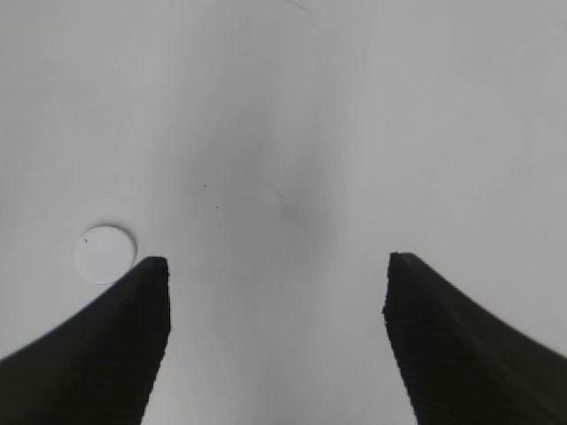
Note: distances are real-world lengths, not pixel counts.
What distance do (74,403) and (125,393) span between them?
0.02m

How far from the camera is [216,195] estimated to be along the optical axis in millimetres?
317

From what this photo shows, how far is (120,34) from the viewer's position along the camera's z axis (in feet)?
1.03

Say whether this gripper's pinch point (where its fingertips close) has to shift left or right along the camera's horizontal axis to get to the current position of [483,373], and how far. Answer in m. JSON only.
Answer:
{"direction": "right", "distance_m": 0.033}

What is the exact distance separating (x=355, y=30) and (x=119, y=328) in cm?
32.8

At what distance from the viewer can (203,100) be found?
322mm

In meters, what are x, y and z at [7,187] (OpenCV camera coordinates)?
(-0.182, -0.006, 0.287)

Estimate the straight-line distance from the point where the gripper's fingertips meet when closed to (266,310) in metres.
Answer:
0.20

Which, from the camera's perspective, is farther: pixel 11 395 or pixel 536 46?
pixel 536 46

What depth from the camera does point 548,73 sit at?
1.302ft

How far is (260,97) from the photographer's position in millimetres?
333

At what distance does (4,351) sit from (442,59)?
390 mm

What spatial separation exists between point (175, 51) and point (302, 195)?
142 millimetres

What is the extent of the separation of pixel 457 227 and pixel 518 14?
20.6 cm

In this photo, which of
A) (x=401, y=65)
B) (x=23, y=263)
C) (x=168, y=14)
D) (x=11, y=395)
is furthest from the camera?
(x=401, y=65)

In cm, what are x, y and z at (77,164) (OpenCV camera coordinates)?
(-14.2, -2.2, 29.8)

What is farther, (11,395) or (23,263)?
(23,263)

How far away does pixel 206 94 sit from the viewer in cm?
32.4

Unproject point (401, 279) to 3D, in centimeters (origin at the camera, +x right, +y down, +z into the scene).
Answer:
(2.9, 2.1, 11.0)

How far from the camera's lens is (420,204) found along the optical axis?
0.35 m

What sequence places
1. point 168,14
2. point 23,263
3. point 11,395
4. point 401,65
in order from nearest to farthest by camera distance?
1. point 11,395
2. point 23,263
3. point 168,14
4. point 401,65

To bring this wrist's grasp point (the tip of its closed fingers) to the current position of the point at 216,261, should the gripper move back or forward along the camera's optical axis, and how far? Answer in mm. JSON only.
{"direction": "forward", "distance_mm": 190}

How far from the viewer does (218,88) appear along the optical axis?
32.6cm

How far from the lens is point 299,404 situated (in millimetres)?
313

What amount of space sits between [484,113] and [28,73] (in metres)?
0.35

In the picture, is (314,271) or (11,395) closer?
(11,395)

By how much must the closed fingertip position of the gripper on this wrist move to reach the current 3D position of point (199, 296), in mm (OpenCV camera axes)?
(-59, 45, 185)
